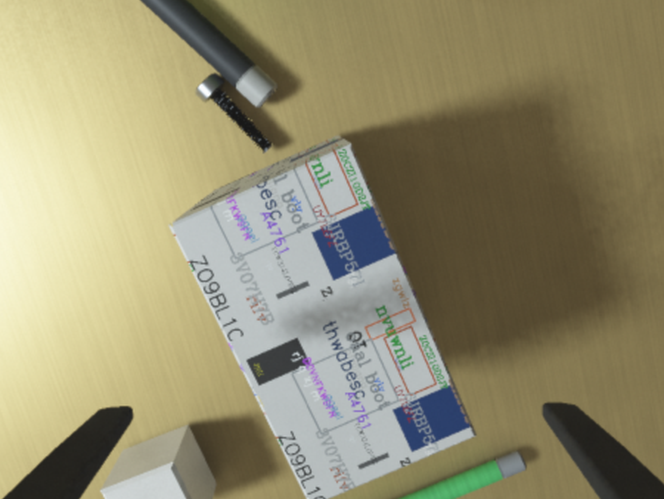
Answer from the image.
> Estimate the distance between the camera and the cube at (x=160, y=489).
23 cm.
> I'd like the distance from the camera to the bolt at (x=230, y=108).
22 cm.
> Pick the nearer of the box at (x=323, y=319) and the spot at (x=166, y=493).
The box at (x=323, y=319).
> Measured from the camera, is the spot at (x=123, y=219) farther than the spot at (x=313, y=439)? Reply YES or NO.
YES.
